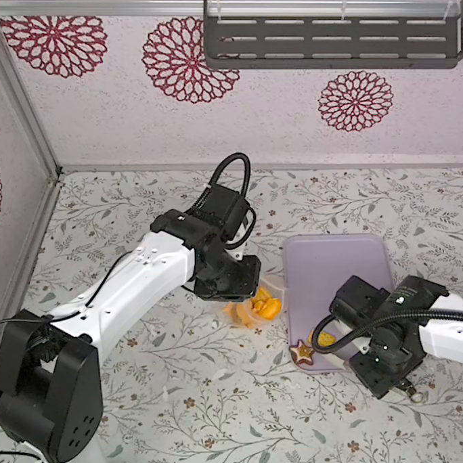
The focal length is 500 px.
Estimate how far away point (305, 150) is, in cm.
125.8
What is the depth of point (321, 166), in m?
1.266
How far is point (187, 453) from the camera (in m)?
0.826
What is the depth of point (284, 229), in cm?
112.7
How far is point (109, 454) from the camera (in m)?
0.825
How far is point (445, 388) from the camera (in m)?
0.894
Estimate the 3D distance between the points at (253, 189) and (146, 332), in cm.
42.3
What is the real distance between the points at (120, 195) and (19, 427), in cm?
76.5
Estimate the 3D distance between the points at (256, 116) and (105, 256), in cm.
46.3
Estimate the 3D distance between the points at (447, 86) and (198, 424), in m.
0.863
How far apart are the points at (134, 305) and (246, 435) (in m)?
0.429
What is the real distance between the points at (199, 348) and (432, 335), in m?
0.510
